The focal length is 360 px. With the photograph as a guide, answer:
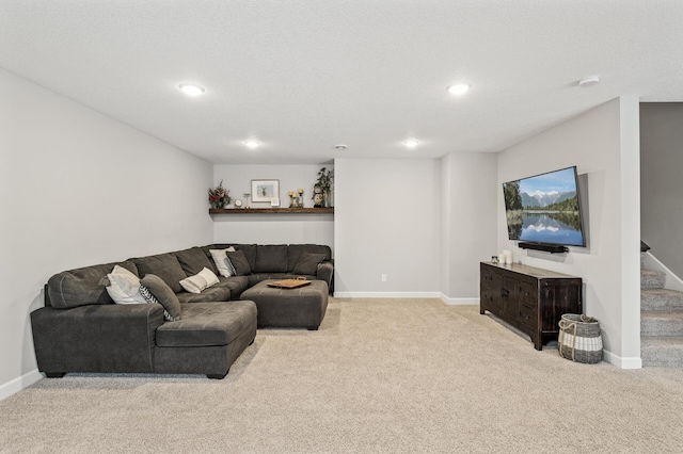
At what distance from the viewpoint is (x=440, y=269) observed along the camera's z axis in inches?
250

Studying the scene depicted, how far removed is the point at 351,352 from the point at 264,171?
171 inches

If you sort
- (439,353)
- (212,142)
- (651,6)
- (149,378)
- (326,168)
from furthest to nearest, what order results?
(326,168)
(212,142)
(439,353)
(149,378)
(651,6)

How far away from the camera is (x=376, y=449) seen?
210cm

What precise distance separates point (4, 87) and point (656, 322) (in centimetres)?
605

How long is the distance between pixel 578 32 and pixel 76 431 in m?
3.98

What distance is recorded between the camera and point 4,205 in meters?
2.73

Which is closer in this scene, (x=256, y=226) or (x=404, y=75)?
(x=404, y=75)

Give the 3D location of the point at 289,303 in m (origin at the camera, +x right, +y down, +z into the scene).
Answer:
(-0.64, 0.94, 4.43)

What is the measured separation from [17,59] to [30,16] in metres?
0.78

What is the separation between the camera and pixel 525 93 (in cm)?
316

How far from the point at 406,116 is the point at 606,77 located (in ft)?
5.71

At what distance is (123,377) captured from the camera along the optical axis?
10.2 ft

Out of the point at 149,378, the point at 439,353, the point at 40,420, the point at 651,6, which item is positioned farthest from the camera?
the point at 439,353

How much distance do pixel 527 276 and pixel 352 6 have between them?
11.1ft

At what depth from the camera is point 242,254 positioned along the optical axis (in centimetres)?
618

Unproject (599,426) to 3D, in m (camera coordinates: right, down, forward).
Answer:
(1.66, 1.29, 2.32)

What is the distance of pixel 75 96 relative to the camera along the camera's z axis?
10.8ft

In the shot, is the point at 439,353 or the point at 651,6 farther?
the point at 439,353

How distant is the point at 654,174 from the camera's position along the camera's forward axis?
14.3 feet

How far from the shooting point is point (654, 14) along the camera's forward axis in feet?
6.48

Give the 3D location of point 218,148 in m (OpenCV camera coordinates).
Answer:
(-1.89, -1.21, 5.54)

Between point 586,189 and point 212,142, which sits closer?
point 586,189
